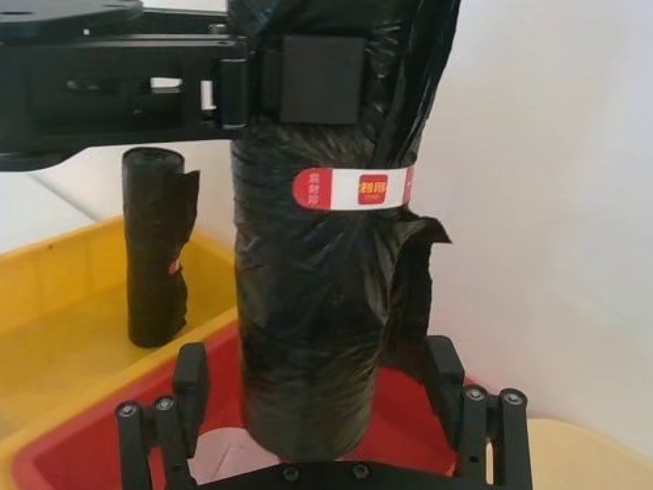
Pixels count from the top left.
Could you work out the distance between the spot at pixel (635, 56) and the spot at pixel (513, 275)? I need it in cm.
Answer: 13.9cm.
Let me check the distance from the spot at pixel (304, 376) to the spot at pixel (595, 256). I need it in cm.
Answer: 23.4cm.
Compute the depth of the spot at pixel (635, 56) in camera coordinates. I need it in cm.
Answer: 26.9cm.
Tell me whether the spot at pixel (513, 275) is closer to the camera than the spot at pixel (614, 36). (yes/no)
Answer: No.
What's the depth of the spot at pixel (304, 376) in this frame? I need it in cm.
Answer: 14.2cm.
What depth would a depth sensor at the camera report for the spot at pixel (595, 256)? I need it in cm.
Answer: 30.9cm.
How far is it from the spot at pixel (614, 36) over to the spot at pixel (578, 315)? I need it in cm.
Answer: 15.9cm.
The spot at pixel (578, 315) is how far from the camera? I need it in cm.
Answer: 32.5cm.
